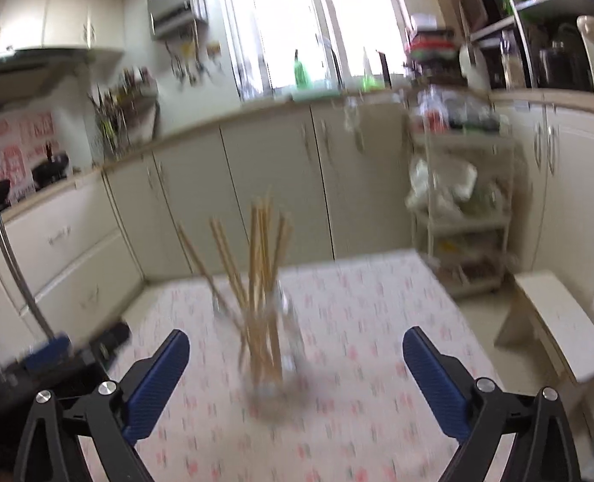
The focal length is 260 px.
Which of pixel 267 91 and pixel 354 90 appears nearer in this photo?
pixel 354 90

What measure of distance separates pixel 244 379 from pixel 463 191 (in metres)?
0.757

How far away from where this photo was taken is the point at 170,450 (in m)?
0.187

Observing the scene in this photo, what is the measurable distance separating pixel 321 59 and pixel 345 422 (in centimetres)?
169.1

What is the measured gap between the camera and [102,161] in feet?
4.878

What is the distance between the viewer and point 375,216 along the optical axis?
103.7 centimetres

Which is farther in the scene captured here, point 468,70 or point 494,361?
point 468,70

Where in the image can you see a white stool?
[559,332]

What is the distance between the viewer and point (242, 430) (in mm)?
214

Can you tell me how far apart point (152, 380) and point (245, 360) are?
0.651ft

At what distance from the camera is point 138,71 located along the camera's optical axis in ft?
4.057

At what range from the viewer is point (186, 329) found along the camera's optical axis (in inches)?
14.93

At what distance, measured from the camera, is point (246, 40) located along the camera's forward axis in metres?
1.307

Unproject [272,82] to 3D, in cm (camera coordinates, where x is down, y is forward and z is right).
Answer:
(-99.2, 142.8, -15.0)

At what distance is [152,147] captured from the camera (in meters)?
1.040

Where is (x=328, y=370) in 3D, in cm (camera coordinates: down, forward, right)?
(14.7, 27.3, 3.6)

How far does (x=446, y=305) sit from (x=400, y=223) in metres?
0.755

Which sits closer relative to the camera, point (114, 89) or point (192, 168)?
point (192, 168)
